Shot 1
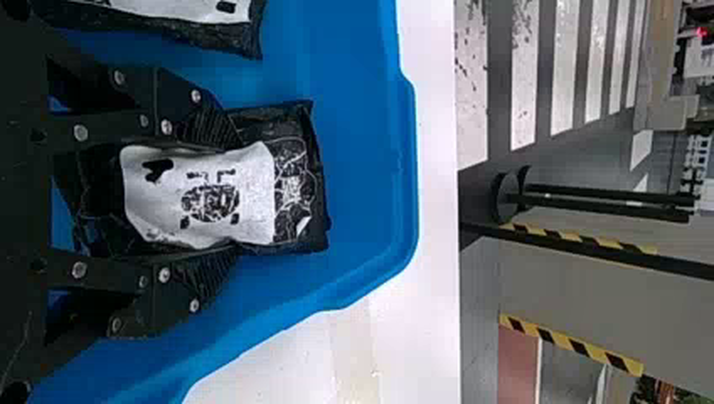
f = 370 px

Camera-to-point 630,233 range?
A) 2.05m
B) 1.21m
A)
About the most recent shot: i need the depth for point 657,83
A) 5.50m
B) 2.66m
A)
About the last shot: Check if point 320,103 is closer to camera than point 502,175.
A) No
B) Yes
B)
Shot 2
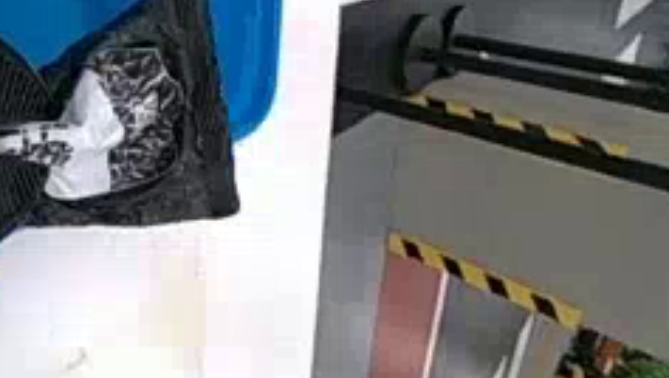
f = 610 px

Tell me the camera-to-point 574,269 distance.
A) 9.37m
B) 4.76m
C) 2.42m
C)
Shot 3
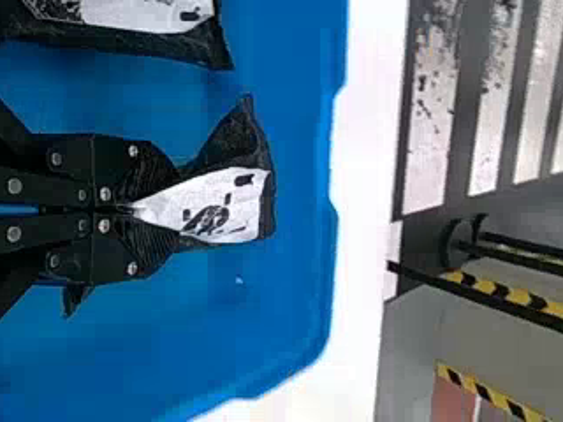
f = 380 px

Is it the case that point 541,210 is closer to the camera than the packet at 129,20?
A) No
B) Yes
A)
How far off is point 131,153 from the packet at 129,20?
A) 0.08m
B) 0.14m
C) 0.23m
A)
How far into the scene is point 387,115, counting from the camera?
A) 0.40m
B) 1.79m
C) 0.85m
A)
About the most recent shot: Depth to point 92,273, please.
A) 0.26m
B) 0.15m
B)
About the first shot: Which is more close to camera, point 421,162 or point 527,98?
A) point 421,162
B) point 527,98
A)
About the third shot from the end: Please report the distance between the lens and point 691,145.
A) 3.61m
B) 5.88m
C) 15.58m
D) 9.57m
D)
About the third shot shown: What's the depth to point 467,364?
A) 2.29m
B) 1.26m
A)
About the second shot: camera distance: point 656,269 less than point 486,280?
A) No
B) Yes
B)
